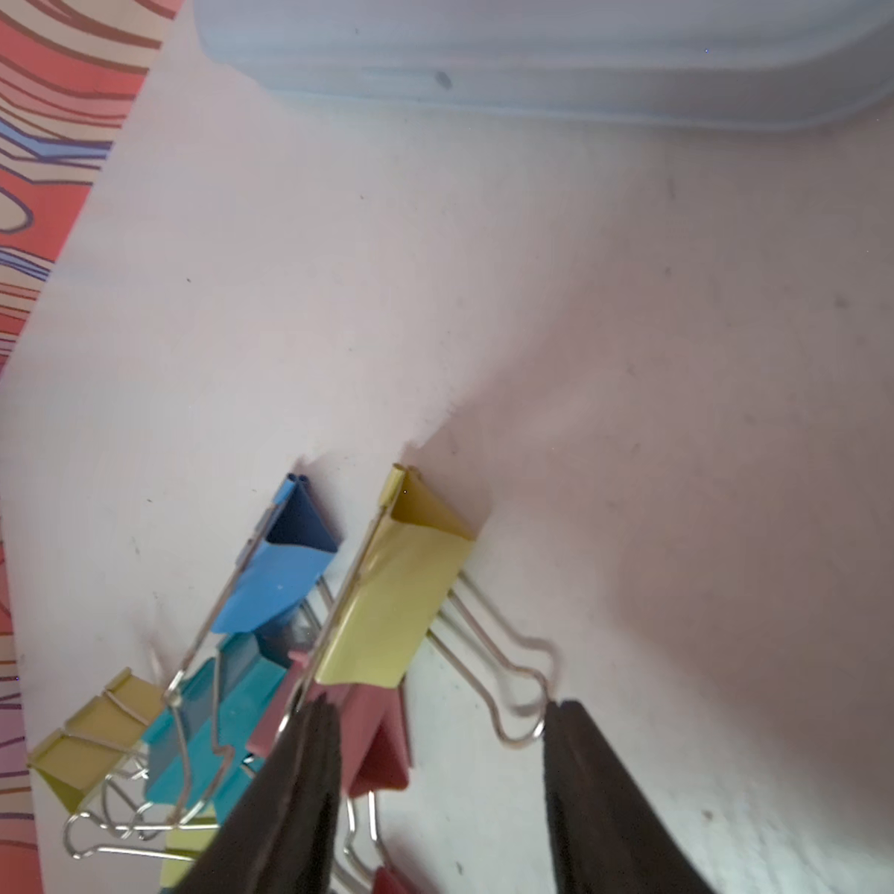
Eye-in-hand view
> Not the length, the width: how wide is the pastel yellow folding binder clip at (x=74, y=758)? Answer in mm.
32 millimeters
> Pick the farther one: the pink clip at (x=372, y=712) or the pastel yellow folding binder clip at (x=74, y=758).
the pastel yellow folding binder clip
